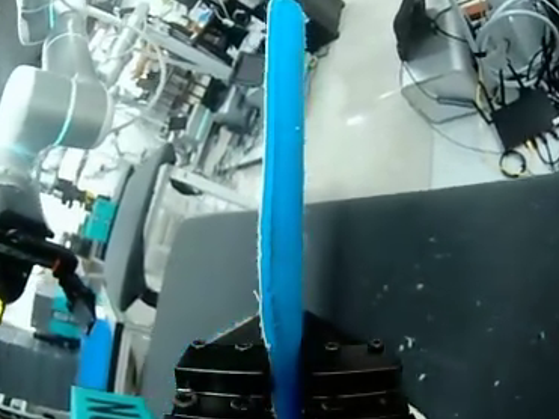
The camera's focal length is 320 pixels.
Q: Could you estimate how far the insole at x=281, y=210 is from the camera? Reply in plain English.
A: Seen from the camera, the insole at x=281, y=210 lies at a depth of 8.2 centimeters.
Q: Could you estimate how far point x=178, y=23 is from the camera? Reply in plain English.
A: Seen from the camera, point x=178, y=23 lies at a depth of 190.8 centimeters.
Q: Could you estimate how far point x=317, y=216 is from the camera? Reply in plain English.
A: Seen from the camera, point x=317, y=216 lies at a depth of 29.8 centimeters.
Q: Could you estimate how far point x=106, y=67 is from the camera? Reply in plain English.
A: Seen from the camera, point x=106, y=67 lies at a depth of 138.6 centimeters.
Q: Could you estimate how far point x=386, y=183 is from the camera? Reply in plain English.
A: Seen from the camera, point x=386, y=183 lies at a depth of 116.3 centimeters.
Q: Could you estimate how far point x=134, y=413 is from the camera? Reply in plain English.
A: Seen from the camera, point x=134, y=413 lies at a depth of 46.4 centimeters.
